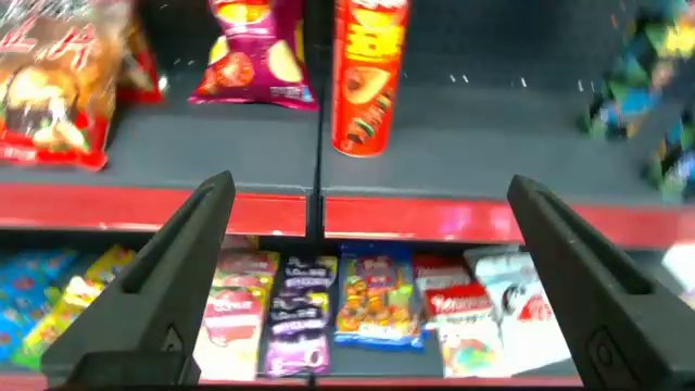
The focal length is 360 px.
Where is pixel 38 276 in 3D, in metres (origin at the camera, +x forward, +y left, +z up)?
(0.762, 0.667, -0.160)

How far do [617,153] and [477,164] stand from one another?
0.681 ft

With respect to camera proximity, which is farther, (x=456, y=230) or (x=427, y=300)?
(x=427, y=300)

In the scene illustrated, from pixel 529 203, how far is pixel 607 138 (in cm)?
47.9

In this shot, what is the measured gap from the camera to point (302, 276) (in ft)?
2.40

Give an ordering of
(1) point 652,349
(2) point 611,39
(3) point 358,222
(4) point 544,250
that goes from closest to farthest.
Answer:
(1) point 652,349
(4) point 544,250
(3) point 358,222
(2) point 611,39

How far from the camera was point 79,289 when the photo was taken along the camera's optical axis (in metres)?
0.70

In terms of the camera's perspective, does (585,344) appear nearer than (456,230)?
Yes

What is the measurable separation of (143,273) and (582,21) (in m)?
0.68

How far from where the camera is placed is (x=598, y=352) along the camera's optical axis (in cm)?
8.3

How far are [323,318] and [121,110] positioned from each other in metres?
0.47

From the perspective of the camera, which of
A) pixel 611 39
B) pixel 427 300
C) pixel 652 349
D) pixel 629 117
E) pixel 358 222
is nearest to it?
pixel 652 349

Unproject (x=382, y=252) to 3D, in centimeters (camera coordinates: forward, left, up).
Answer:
(77.4, -7.5, -11.0)

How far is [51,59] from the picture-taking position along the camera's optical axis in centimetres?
35.3

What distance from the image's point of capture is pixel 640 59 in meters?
0.42

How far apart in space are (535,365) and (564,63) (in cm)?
53.3

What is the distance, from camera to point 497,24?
535 millimetres

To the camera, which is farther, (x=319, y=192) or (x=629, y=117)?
(x=629, y=117)

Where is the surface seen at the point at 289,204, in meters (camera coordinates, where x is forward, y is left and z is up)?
(0.334, 0.055, -0.003)

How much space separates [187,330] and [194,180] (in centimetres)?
27.3

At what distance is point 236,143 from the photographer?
1.315 ft

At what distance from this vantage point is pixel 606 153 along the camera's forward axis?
0.45 m

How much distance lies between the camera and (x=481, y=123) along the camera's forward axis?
1.616 feet
